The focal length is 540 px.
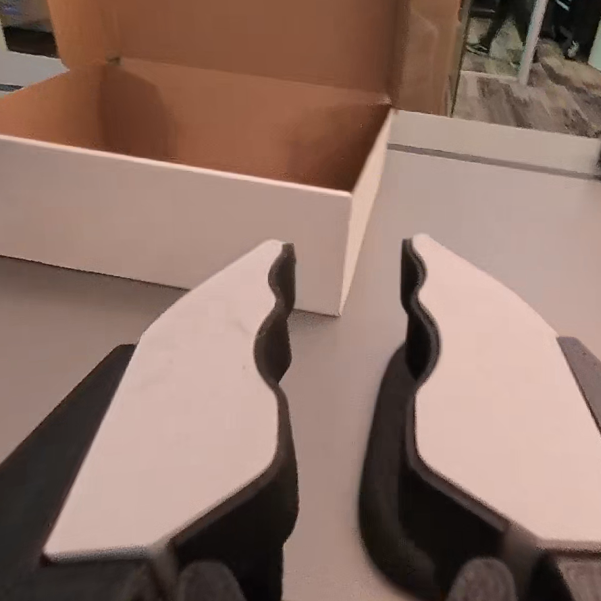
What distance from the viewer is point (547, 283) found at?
0.47m

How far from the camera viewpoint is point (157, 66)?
60.7 centimetres

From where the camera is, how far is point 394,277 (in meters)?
0.47

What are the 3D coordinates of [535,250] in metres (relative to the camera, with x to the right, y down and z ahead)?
(0.234, -0.051, 0.515)

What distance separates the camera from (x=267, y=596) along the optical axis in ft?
0.84

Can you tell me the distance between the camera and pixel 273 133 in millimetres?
600

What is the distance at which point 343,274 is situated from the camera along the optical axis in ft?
1.29

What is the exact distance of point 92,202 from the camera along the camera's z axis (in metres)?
0.41

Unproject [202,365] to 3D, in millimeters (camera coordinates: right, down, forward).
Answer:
(-15, 10, 92)

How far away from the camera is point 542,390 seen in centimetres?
8.0

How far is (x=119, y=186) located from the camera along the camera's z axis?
1.296ft

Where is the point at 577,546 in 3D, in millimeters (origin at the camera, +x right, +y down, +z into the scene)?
(32, 28, 61)
